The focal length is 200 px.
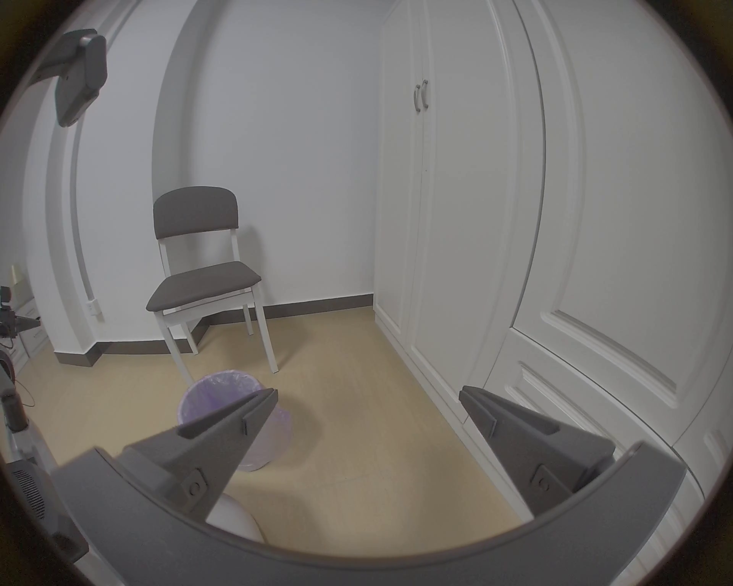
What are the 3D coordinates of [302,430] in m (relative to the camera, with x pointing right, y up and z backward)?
(-0.212, -0.451, -0.555)

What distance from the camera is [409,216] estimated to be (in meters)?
0.684

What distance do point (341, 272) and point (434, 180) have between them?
83.6 cm

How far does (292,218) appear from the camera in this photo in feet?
3.357

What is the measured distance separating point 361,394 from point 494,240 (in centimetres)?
67.3

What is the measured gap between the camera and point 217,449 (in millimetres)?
43

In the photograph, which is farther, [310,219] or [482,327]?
[310,219]

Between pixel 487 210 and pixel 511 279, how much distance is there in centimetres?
15.9

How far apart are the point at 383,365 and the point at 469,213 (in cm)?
70.5

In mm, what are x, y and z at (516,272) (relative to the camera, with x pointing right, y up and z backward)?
(294, 42, -328)

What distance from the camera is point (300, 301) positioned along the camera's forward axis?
1228 millimetres

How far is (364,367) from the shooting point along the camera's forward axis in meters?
0.852

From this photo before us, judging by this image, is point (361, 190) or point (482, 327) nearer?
point (482, 327)

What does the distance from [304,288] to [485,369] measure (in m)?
1.060

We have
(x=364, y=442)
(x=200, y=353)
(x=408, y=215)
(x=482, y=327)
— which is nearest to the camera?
(x=482, y=327)

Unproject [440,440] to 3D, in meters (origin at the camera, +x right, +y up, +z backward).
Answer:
(0.243, -0.477, -0.529)

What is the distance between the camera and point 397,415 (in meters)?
0.628

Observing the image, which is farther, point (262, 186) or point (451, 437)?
point (262, 186)

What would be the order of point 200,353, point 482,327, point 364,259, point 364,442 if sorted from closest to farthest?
point 482,327 < point 364,442 < point 200,353 < point 364,259

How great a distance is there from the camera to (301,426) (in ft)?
1.860

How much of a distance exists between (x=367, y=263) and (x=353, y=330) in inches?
17.57

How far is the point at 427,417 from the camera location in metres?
0.612

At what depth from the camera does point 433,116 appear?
1.476ft
